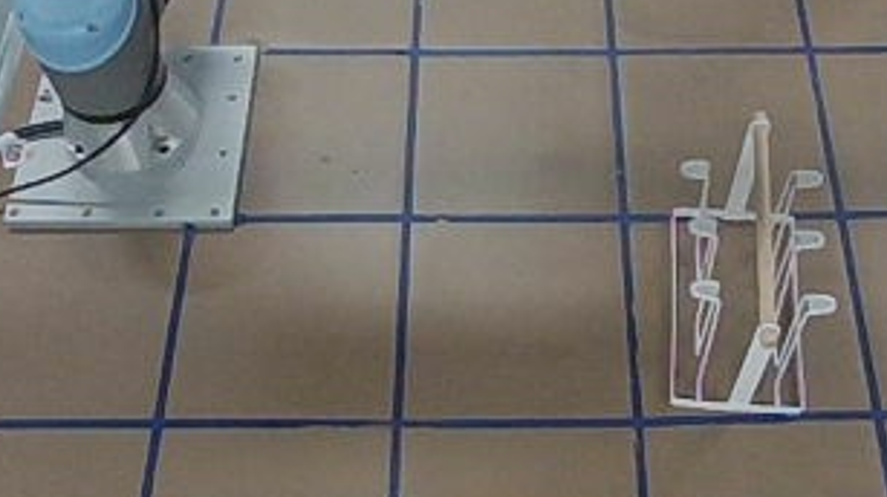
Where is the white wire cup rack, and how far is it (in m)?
(735, 301), 1.118 m
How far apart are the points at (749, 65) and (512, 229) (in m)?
0.368
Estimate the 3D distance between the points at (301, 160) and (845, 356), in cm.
63.4
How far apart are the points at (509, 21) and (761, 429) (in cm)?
58.9
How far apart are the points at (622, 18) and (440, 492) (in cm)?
63.7
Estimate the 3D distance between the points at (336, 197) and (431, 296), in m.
0.168
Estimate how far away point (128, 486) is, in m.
1.030
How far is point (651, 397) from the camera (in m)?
1.073
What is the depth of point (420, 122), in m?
1.246
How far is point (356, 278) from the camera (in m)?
1.145
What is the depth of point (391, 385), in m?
1.082
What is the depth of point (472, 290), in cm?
113.7
